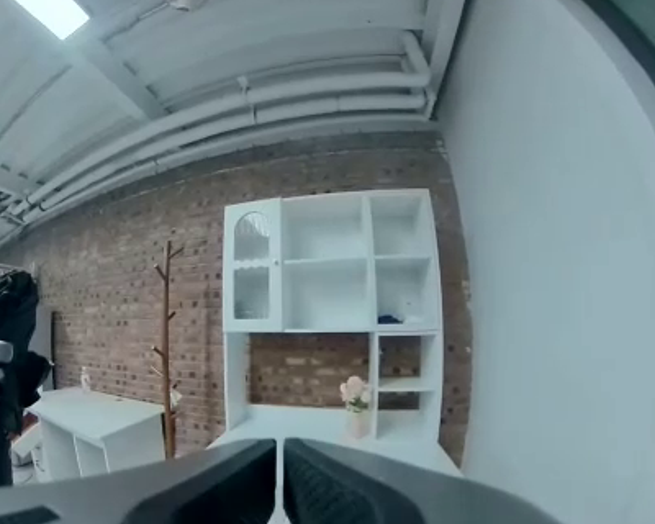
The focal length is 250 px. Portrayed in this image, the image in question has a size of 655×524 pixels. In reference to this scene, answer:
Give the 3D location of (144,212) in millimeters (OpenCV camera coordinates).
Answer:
(-1414, -466, 1665)

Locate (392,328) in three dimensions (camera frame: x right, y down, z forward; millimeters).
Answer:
(282, 274, 1037)

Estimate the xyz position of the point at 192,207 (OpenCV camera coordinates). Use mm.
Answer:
(-943, -429, 1625)

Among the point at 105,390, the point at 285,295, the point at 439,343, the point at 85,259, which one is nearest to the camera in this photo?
the point at 439,343

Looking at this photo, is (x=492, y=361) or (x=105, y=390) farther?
(x=105, y=390)

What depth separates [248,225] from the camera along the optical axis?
119.3 centimetres

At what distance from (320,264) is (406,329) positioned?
1.616ft

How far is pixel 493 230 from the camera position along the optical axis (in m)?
1.17

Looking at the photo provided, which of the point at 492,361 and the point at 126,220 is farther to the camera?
the point at 126,220

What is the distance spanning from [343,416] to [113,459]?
1260 mm

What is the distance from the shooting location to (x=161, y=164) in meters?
1.70

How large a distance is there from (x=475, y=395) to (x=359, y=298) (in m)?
0.85

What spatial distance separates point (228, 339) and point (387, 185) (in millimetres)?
1286

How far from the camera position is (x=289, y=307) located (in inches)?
47.09

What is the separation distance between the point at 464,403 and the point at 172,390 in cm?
161.3

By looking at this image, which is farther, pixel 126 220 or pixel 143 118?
pixel 126 220

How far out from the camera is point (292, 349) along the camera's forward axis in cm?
133.1

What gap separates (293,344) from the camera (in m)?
1.34

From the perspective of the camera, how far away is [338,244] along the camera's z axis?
139.1 centimetres

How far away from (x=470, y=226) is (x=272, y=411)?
1535 mm

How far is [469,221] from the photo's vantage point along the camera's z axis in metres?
1.41

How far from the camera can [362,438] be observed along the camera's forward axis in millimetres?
959

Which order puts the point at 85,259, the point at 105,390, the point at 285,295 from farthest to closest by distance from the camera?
the point at 85,259 → the point at 105,390 → the point at 285,295
